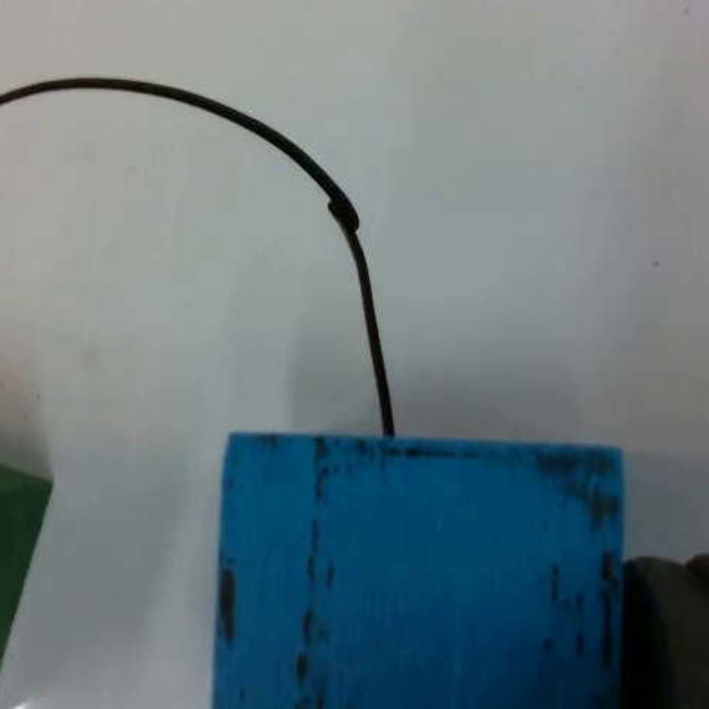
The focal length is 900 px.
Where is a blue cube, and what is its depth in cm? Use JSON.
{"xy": [418, 567], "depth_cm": 9.8}
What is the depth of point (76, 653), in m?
0.17
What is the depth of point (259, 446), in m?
0.10
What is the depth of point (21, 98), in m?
0.19
